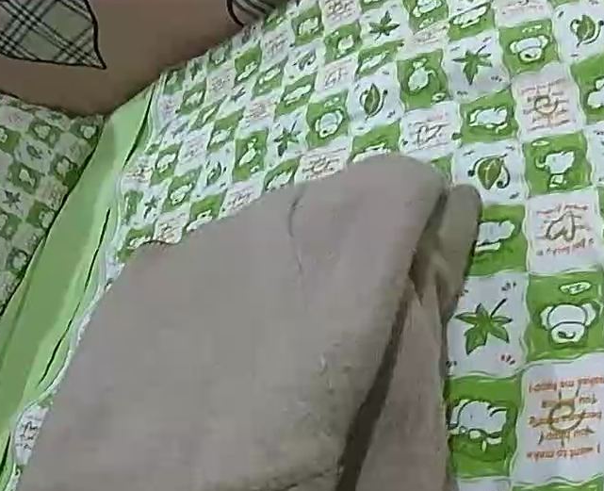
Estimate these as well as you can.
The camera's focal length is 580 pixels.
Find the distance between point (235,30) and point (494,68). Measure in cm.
Straight line: 35.0 cm.
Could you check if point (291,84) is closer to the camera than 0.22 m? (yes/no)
No
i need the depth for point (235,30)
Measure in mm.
Close to 618 mm.
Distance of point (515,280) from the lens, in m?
Approximately 0.258 m.
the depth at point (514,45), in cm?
34.8 cm, roughly.
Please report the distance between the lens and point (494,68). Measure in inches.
Point (494,68) sits about 13.8 in away.
